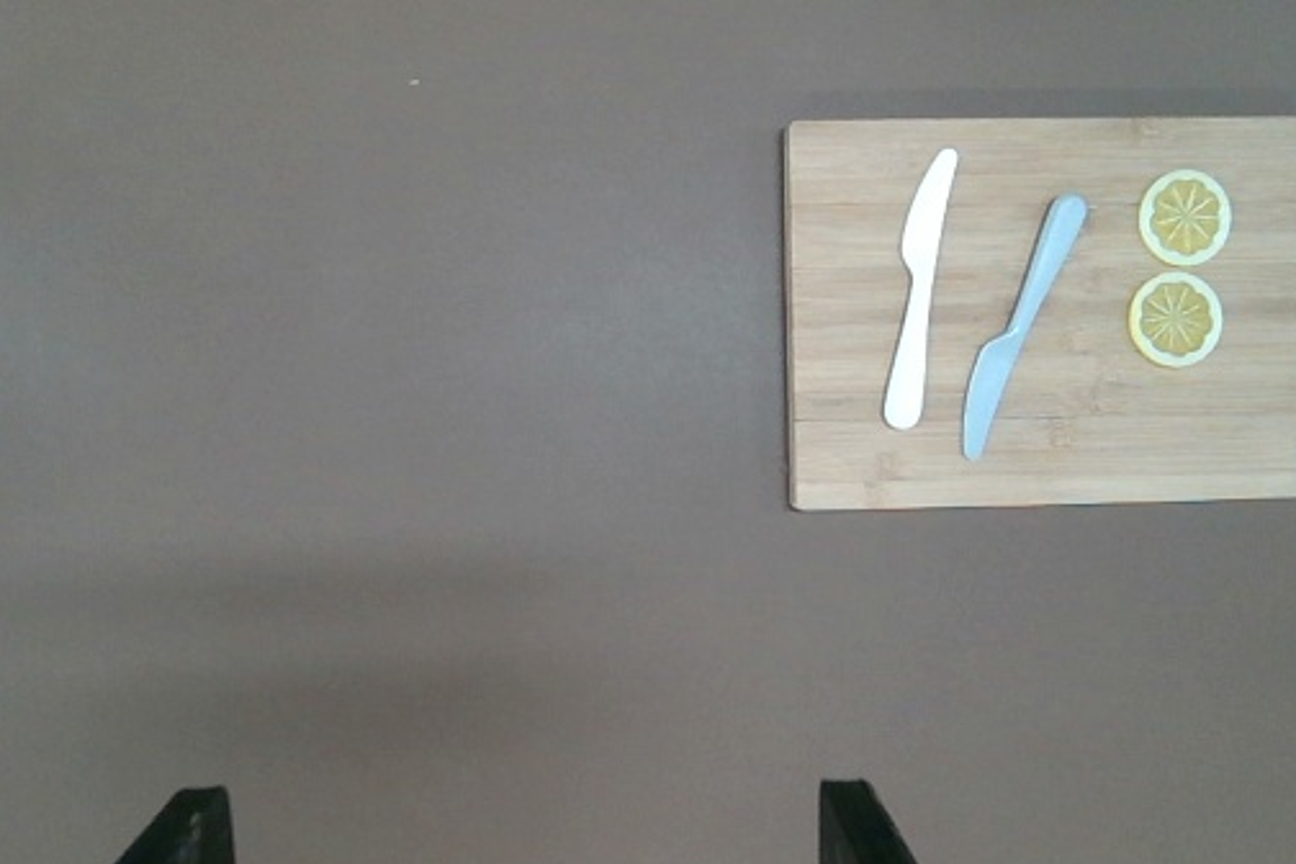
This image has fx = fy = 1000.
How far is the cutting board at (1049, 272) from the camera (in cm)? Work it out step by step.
True size ≈ 23.7 cm
Edges: (1049, 119), (1049, 502)
Size in pixels = 502 − 119 = 383 px
Depth = focal length × true size / size in pixels = 1000 × 23.7 / 383 = 61.9 cm
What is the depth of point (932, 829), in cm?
62.8
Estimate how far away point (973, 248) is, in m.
0.609
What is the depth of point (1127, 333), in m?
0.613
